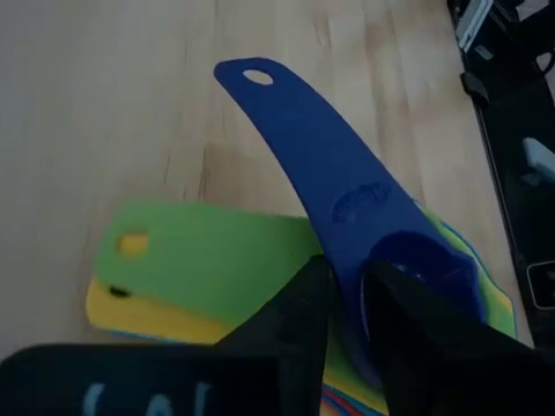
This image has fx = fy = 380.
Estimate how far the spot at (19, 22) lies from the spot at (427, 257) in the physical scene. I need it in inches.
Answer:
6.6 in
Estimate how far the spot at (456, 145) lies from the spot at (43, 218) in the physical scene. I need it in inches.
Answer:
13.8 in
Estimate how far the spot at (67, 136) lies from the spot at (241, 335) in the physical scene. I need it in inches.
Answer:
4.7 in
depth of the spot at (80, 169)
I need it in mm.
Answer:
144 mm
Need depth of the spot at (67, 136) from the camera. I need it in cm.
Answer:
14.6 cm
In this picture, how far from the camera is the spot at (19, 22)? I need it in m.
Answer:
0.149 m
